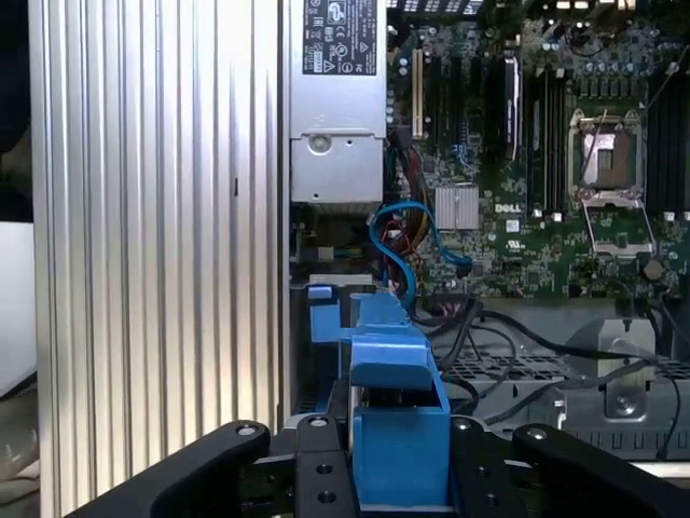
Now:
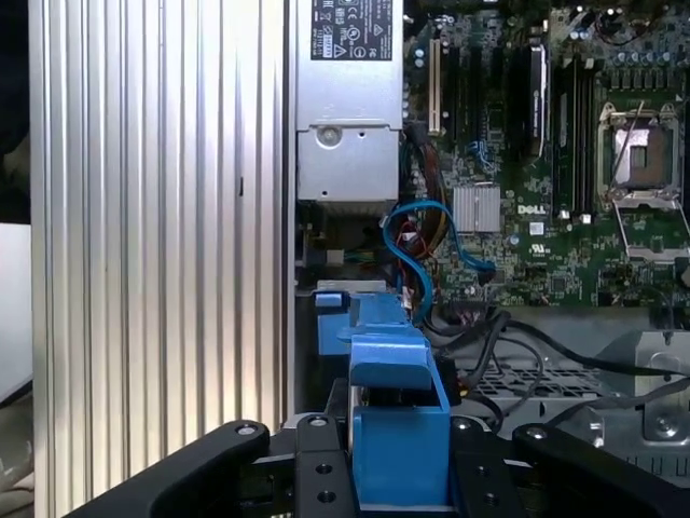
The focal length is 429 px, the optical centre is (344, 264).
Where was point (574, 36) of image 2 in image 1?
[546, 47]
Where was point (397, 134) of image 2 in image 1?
[381, 142]
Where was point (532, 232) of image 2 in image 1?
[508, 229]
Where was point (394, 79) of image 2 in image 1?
[378, 92]
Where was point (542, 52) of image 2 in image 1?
[515, 64]
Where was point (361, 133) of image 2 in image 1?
[349, 141]
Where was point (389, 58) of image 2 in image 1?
[374, 73]
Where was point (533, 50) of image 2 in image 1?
[507, 62]
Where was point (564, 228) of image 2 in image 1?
[537, 225]
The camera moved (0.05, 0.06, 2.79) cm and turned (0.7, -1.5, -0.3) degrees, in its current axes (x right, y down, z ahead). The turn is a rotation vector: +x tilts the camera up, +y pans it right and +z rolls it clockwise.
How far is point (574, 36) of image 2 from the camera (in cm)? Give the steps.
Match in image 1: (546, 47)
Lens distortion: small
Without the rotation = (546, 47) rotated by (-0.7, 1.5, 0.3) degrees = (560, 52)
Shift in y = 52 - 36 = 16 px
Pixels from centre = 52 - 264 = -212 px
Depth = (focal length * move down - pixels from centre * move ahead) / shift = (429 * 0.06 - (-212) * 2.79) / 16 = (25.74 - (-591.48)) / 16 = 617.22 / 16 = 38.6 cm
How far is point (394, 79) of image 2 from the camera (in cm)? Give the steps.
Match in image 1: (378, 92)
Lens distortion: small
Without the rotation = (378, 92) rotated by (-0.7, 1.5, 0.3) degrees = (390, 98)
Shift in y = 98 - 79 = 19 px
Pixels from centre = 98 - 264 = -166 px
Depth = (focal length * move down - pixels from centre * move ahead) / shift = (429 * 0.06 - (-166) * 2.79) / 19 = (25.74 - (-463.14)) / 19 = 488.88 / 19 = 25.7 cm
